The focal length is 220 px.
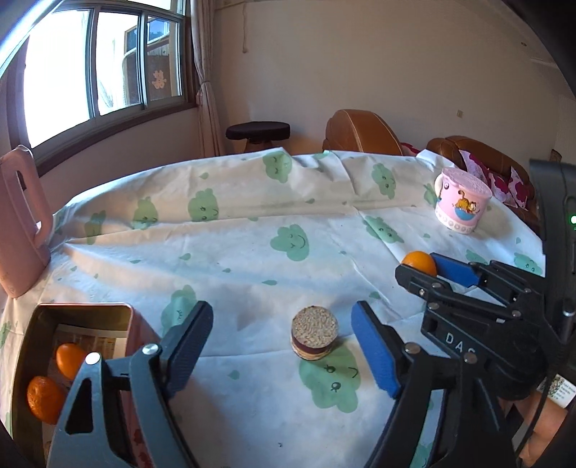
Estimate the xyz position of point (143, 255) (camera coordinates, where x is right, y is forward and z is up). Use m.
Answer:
(-0.167, 0.228, -0.011)

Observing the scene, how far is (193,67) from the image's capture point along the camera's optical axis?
1459 millimetres

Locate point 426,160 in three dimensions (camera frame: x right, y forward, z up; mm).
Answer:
(319, 380, 190)

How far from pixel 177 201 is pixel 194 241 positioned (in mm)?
74

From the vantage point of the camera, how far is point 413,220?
0.974 ft

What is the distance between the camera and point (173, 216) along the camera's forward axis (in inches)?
10.99

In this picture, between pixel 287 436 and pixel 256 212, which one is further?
pixel 256 212

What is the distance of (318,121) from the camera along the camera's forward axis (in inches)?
80.63

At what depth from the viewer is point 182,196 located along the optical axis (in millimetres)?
283

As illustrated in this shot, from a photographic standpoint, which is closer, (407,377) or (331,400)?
(407,377)

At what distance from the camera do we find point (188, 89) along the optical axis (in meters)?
1.583

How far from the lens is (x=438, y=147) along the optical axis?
1.729 metres

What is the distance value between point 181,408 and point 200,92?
233.3 centimetres

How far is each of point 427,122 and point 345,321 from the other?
2675mm

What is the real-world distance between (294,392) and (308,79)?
2.443 meters

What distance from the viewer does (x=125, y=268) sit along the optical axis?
0.207 m

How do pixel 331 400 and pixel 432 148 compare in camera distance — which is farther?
pixel 432 148

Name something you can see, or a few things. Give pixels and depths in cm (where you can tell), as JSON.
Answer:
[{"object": "short cork-topped cylinder", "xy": [314, 332], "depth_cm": 14.0}, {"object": "pink box", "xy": [83, 324]}]
